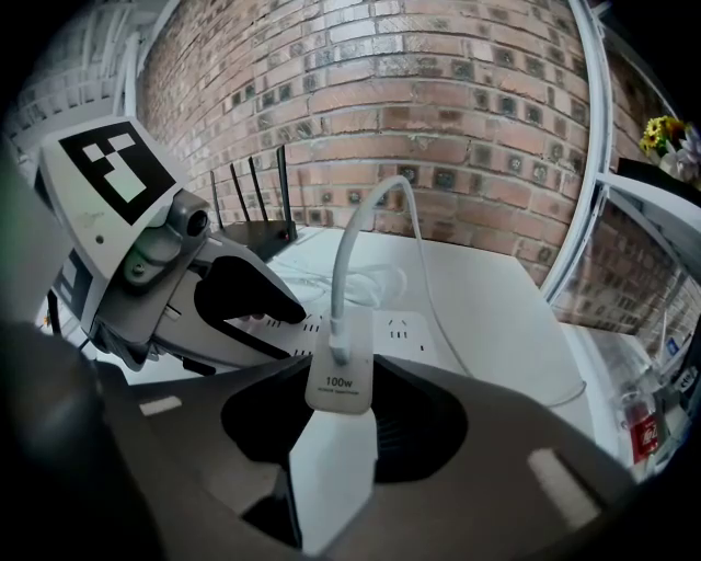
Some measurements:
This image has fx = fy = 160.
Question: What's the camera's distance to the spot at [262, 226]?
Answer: 0.390 metres, roughly.

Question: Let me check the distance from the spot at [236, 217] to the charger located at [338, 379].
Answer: The distance is about 0.778 metres.

